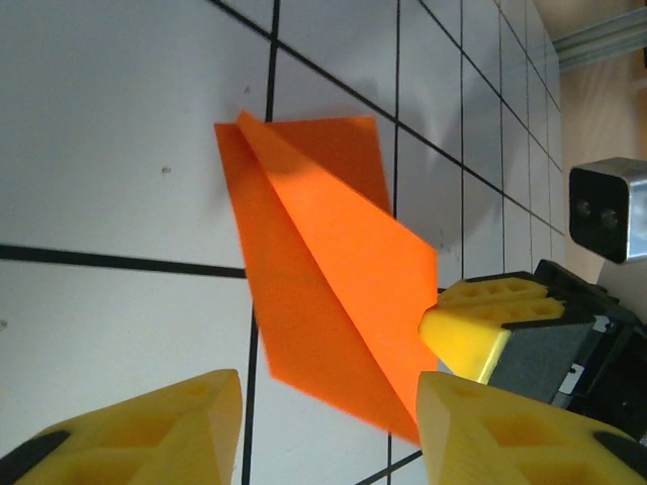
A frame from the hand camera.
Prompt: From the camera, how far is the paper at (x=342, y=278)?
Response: About 181 millimeters from the camera.

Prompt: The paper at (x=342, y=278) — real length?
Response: Roughly 155 millimeters at its longest.

